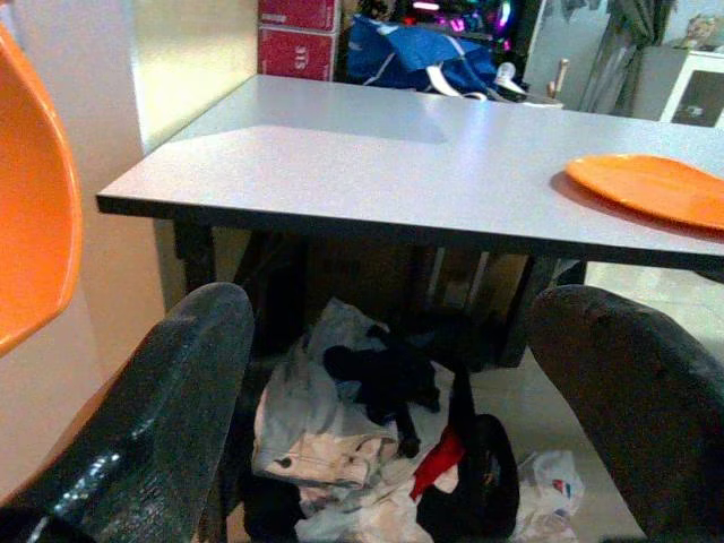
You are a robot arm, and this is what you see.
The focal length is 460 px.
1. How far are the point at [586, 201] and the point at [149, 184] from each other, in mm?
394
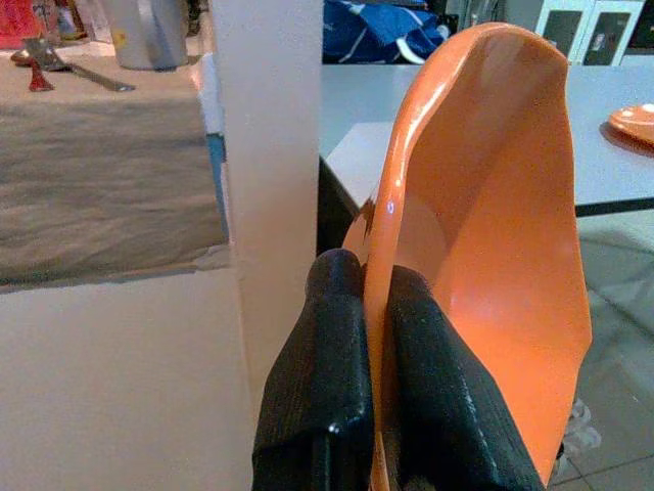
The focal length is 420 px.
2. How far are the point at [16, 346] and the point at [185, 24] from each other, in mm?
418
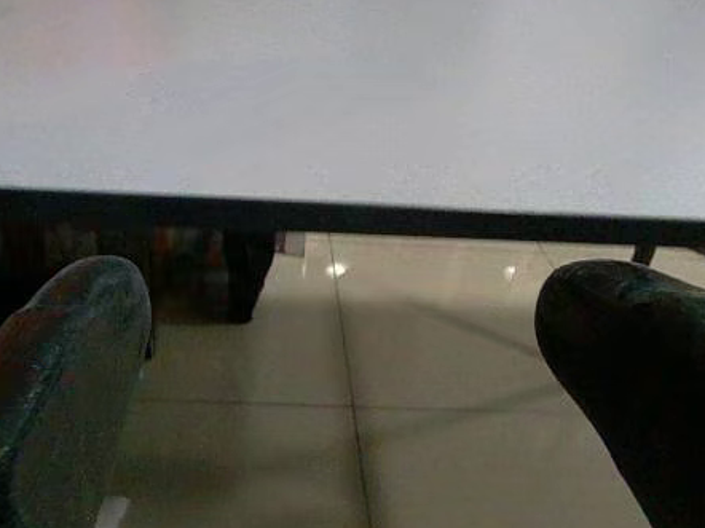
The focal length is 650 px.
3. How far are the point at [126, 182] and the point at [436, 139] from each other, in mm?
155
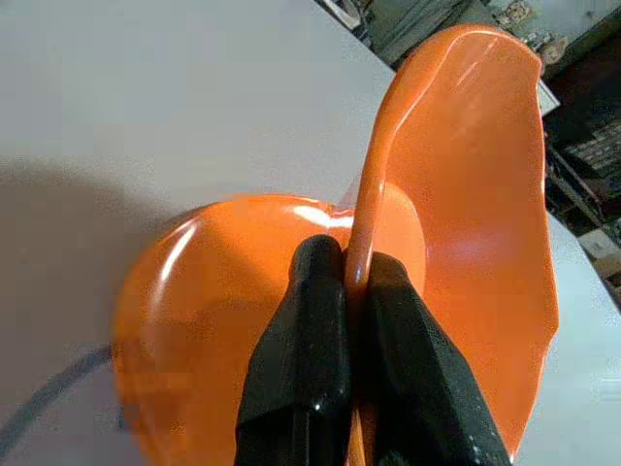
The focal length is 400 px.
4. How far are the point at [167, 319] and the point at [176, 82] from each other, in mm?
185
